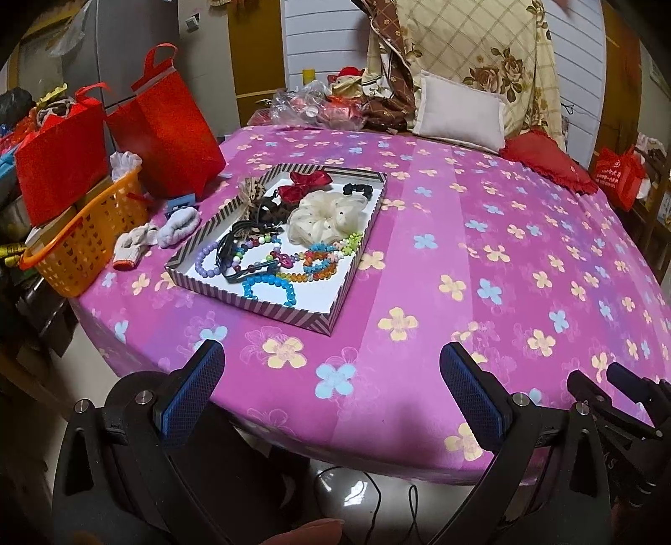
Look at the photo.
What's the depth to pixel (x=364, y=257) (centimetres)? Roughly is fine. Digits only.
33

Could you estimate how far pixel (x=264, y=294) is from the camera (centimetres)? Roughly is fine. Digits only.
29

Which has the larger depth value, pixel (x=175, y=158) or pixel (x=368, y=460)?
pixel (x=175, y=158)

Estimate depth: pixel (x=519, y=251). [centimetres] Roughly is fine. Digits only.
34

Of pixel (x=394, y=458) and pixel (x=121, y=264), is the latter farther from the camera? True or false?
True.

